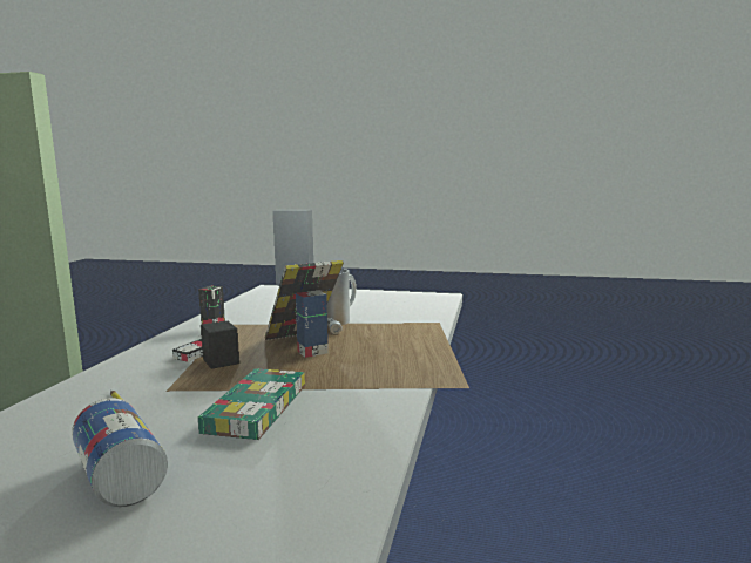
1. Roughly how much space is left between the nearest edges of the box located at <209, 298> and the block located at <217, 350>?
12.9 cm
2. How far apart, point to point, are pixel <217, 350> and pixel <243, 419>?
24.4 cm
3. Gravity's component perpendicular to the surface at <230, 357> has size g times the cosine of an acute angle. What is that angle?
90 degrees
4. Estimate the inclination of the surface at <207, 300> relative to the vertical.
0 degrees
